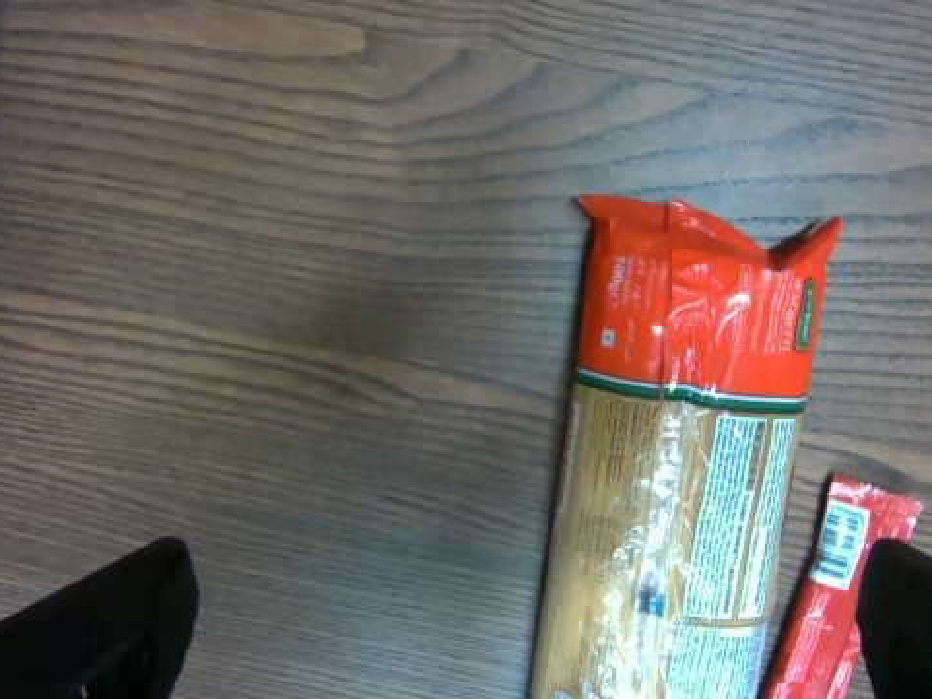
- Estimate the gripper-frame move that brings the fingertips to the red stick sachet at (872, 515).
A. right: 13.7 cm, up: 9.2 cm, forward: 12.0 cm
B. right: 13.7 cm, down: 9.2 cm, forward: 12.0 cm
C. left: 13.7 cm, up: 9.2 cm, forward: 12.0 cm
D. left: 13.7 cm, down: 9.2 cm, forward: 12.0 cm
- B. right: 13.7 cm, down: 9.2 cm, forward: 12.0 cm
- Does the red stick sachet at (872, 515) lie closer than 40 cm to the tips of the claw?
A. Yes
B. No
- A. Yes
